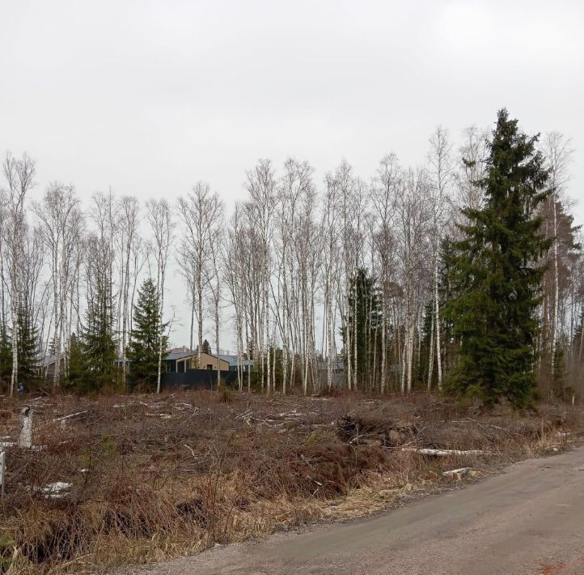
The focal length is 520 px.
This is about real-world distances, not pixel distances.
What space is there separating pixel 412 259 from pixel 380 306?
937cm

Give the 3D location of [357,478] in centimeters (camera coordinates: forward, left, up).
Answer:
(895, -114, -331)

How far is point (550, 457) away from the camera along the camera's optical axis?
461 inches

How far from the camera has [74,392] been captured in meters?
28.5

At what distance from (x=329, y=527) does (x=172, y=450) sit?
5.16m

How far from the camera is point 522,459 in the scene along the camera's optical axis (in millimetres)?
11281

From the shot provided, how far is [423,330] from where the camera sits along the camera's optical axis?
129 ft

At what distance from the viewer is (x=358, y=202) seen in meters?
33.1

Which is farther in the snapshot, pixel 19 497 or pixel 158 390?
pixel 158 390

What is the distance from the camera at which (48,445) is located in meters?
9.53

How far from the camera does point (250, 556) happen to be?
553 cm

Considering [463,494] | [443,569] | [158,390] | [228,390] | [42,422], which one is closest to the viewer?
[443,569]

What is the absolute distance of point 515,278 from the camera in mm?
17094

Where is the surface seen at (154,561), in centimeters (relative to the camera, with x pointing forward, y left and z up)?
(546, 145, -290)

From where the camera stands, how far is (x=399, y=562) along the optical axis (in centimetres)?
517

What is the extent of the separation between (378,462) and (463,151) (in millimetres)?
20923

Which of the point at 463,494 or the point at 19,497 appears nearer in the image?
the point at 19,497

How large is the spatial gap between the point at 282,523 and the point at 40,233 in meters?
33.3

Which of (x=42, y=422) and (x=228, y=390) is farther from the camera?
(x=228, y=390)

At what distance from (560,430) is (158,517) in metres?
13.1

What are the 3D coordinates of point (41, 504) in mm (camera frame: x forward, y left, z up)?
(6363, 3091, -2681)

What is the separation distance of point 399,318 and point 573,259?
11.7 meters

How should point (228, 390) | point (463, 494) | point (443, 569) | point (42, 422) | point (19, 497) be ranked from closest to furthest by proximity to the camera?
1. point (443, 569)
2. point (19, 497)
3. point (463, 494)
4. point (42, 422)
5. point (228, 390)
